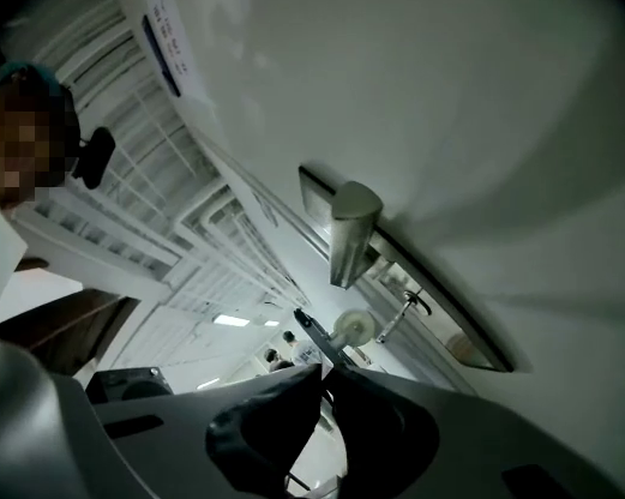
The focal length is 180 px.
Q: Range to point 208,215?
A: Approximately 1344 mm.
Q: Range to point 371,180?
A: Approximately 142 mm.
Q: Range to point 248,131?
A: Approximately 258 mm.
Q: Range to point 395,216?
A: Approximately 145 mm.
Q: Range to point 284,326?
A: Approximately 5227 mm.
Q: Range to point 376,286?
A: Approximately 281 mm.
